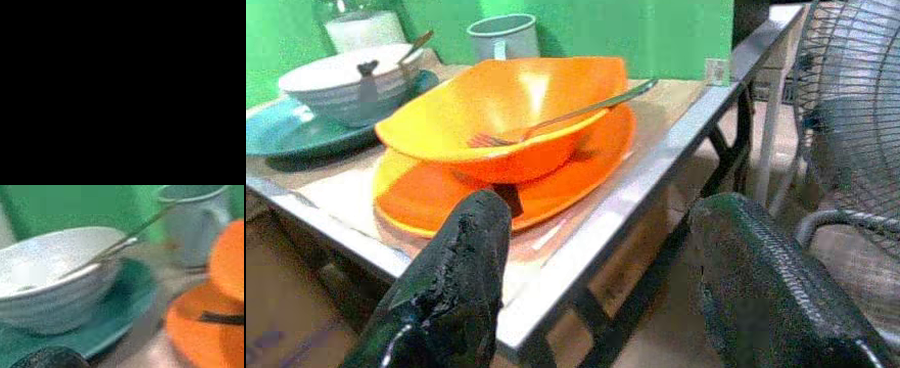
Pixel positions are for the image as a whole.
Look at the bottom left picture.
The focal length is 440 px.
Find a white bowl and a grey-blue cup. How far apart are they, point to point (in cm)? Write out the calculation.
White bowl: pixel (39, 276), depth ≈ 43.8 cm
Grey-blue cup: pixel (196, 217), depth ≈ 43.1 cm
Difference across the image ≈ 16.6 cm
Depth difference = 43.8 - 43.1 = 0.7 cm
Distance = sqrt(difference across the image^2 + depth difference^2) = sqrt(16.6^2 + 0.7^2) = 16.6 cm
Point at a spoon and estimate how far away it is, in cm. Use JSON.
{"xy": [119, 245], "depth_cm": 37.5}
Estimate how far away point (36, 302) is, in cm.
32.9
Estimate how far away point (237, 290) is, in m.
0.304
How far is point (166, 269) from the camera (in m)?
0.474
